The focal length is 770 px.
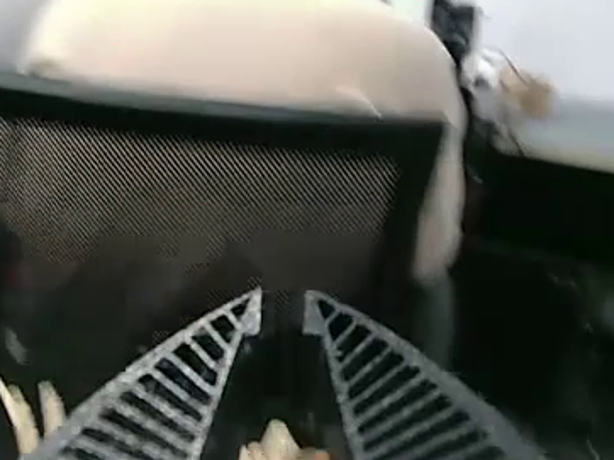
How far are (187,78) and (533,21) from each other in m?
1.604

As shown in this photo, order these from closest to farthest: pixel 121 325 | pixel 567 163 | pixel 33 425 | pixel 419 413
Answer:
pixel 419 413 → pixel 33 425 → pixel 121 325 → pixel 567 163

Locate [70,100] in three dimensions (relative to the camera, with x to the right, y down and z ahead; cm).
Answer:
(-16.8, -9.2, 54.9)

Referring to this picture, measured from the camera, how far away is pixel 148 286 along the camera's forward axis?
2.031 ft

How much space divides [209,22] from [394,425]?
54.8 centimetres

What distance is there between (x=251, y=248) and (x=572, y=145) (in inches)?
47.69

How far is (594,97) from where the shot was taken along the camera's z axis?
6.380 ft

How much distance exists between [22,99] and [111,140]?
6.8cm

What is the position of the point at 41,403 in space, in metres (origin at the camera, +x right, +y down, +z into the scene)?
(-0.186, 0.121, 0.561)

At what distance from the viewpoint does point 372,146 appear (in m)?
0.560

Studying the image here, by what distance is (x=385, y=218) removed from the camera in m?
0.601

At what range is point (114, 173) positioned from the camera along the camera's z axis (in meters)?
0.584

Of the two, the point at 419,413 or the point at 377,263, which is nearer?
the point at 419,413

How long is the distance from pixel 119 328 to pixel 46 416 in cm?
10.9

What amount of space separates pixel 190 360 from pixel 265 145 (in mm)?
450

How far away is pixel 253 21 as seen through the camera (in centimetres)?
60.4

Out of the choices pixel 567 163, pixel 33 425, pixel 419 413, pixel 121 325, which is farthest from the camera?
pixel 567 163

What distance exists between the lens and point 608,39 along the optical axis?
6.192 feet

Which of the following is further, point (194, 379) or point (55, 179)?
point (55, 179)

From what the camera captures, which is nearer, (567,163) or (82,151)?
(82,151)

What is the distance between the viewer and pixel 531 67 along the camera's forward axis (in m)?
2.017

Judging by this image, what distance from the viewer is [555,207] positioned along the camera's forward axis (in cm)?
178.9

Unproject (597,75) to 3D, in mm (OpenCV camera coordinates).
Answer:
(742, -393, 1924)
